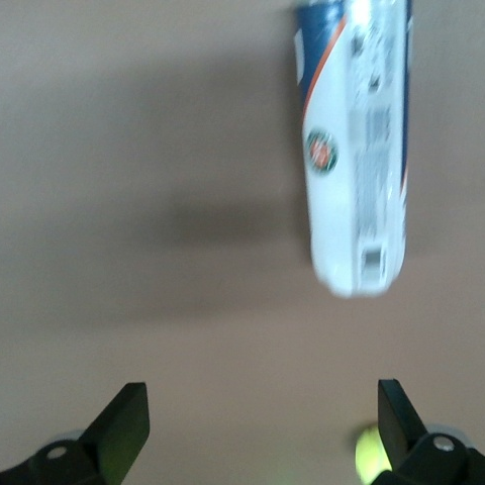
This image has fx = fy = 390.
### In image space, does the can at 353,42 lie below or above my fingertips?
Above.

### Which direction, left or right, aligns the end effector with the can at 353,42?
Right.

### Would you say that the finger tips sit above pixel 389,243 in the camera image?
No.

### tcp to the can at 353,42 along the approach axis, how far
8 centimeters.

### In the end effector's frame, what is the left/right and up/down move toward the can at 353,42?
Right 5 centimeters, up 17 centimeters.

